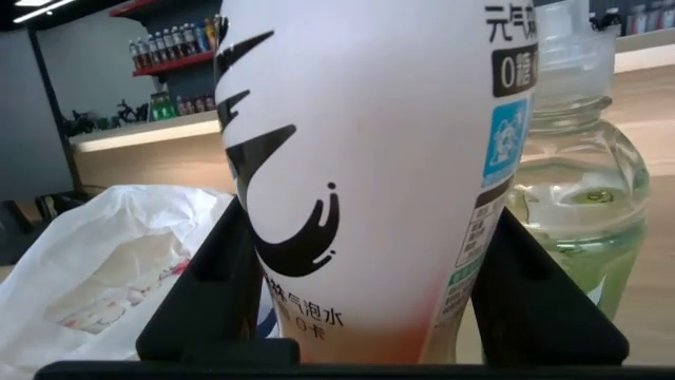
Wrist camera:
Could you figure out which of pixel (263, 178) and pixel (47, 178) is farther away? pixel (47, 178)
Pixel (149, 162) and pixel (124, 283): which of them is farther from the lens? pixel (149, 162)
how much behind pixel (363, 21) is pixel (42, 279)
(in cm) No need to be exact. 38
what depth is pixel (401, 284) at
(in cm) No need to be exact. 7
Please determine how far apart pixel (124, 283) and pixel (47, 178) are. (in cm) No need to be exact. 32
